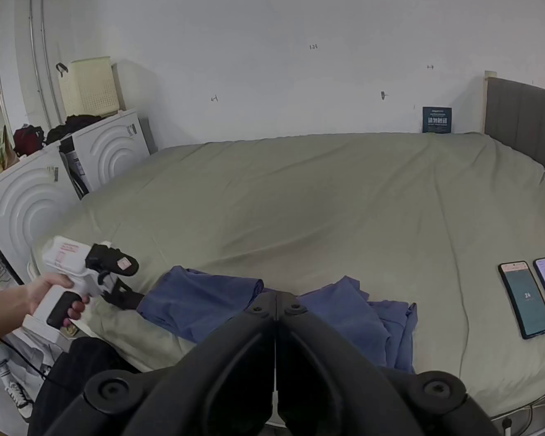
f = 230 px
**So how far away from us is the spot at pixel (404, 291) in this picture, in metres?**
0.338 m

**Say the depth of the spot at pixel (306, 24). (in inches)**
35.4 in

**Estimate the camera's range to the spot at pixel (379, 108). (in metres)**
1.055 m

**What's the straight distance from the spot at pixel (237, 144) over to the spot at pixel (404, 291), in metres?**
1.070 m

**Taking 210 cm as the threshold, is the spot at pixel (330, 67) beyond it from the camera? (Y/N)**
N

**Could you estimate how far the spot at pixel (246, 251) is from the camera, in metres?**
0.485 m

